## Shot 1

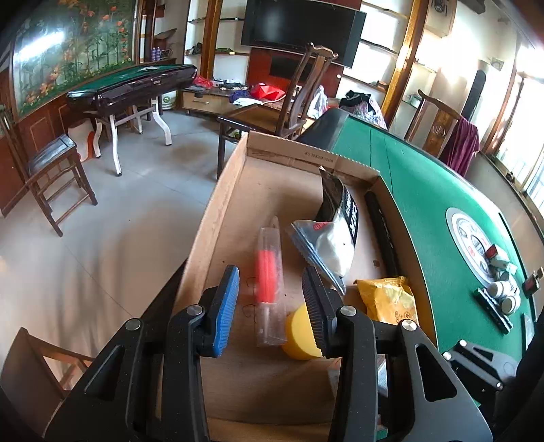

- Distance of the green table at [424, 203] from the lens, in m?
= 0.330
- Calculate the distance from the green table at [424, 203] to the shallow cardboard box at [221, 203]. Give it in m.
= 0.379
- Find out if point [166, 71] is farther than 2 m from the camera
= No
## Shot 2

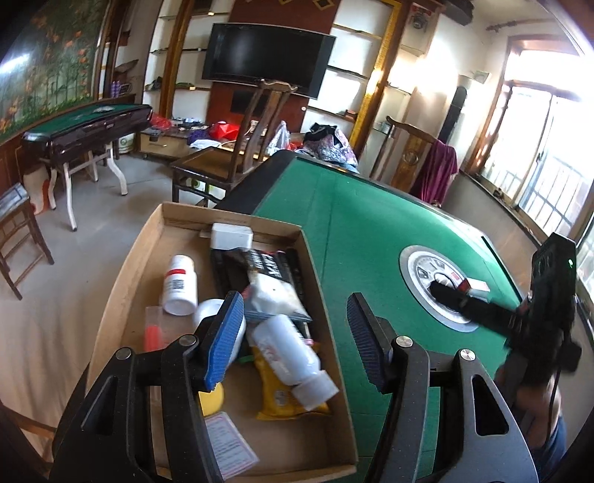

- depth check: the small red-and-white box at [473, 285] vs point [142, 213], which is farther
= point [142, 213]
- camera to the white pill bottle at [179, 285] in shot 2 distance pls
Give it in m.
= 0.188
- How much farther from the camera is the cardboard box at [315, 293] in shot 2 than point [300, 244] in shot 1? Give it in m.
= 0.095
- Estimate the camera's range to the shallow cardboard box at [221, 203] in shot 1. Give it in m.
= 0.185
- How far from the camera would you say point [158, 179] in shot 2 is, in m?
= 1.783
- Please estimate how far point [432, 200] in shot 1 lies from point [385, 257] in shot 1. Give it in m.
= 0.277
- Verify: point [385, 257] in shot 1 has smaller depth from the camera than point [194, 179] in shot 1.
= Yes
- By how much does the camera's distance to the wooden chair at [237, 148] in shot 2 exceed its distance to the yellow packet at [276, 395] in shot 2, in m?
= 0.784
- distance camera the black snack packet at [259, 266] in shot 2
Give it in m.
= 0.224
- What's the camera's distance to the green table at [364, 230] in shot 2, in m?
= 0.452
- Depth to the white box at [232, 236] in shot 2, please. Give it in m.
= 0.264
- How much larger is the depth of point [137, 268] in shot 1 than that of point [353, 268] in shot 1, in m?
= 0.701
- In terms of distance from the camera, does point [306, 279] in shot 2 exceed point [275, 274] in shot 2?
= Yes
